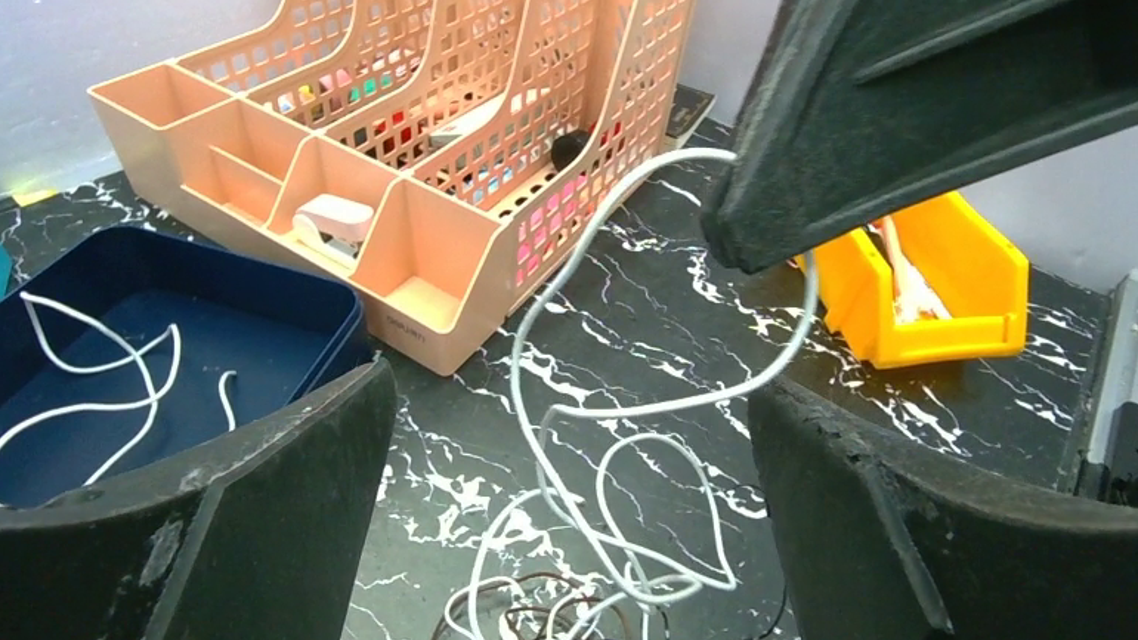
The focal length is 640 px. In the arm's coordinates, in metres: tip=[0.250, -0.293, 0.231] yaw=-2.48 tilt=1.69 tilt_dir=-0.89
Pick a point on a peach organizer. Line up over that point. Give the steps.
Peach organizer: pixel (525, 43)
Spot straight below the gripper: below the image
Offset right in the image ≈ -0.028 m
Offset up in the image ≈ 0.383 m
Image right, in the arm's axes = (cos(yaw), sin(yaw)) = (cos(-2.48), sin(-2.48)) = (-0.789, -0.614)
Image up, in the arm's axes = (-sin(yaw), cos(yaw)) = (0.614, -0.789)
Move = offset right × image right + offset up × image up = -0.028 × (-0.789, -0.614) + 0.383 × (0.614, -0.789) = (0.257, -0.285) m
Goal = tip + move = (0.250, -0.293) + (0.257, -0.285) = (0.507, -0.578) m
Distance to move = √(0.257² + (-0.285)²) = 0.384 m
Lined up already (within 0.02 m)? 0.384 ≥ 0.02, so no
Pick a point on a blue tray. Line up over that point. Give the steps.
Blue tray: pixel (268, 320)
Spot straight below the gripper: below the image
Offset right in the image ≈ -0.181 m
Offset up in the image ≈ 0.211 m
Image right, in the arm's axes = (cos(yaw), sin(yaw)) = (cos(-2.48), sin(-2.48)) = (-0.789, -0.614)
Image up, in the arm's axes = (-sin(yaw), cos(yaw)) = (0.614, -0.789)
Move = offset right × image right + offset up × image up = -0.181 × (-0.789, -0.614) + 0.211 × (0.614, -0.789) = (0.272, -0.055) m
Goal = tip + move = (0.250, -0.293) + (0.272, -0.055) = (0.522, -0.348) m
Distance to move = √(0.272² + (-0.055)²) = 0.278 m
Lined up already (within 0.02 m)? 0.278 ≥ 0.02, so no
